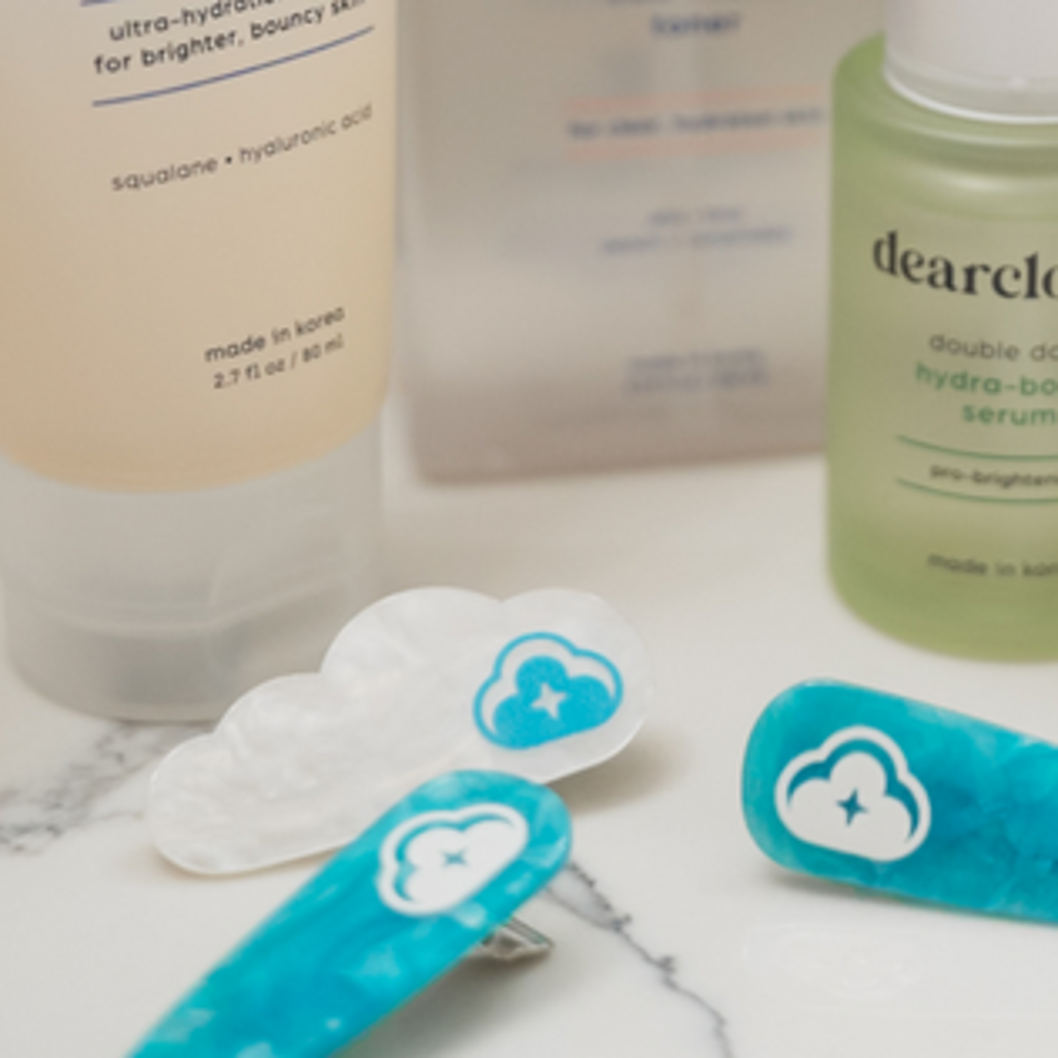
The longest side of the cloud-shaped hair clip located at (403, 721) is approximately 5.9cm.
The camera sees the cloud logo sticker located at (855, 798) at a depth of 39.9cm.
Side to side, the width of the cloud logo sticker located at (855, 798) is about 1.7cm.
The z-distance from the camera to the cloud-shaped hair clip located at (403, 721) is 41.5cm.
